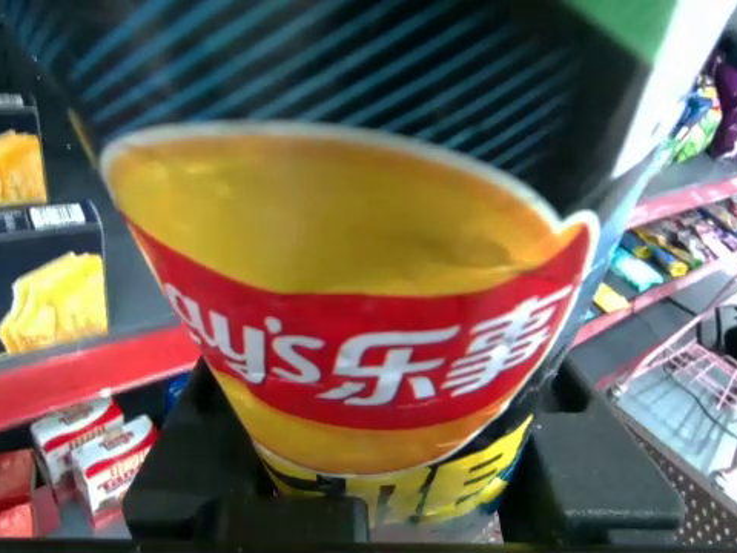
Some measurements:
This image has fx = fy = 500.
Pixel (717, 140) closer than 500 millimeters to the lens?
no

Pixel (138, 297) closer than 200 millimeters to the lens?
no

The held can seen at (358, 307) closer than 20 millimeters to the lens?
no

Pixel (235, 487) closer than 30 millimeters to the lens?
no

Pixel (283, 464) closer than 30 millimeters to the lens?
no

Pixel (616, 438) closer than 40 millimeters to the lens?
no

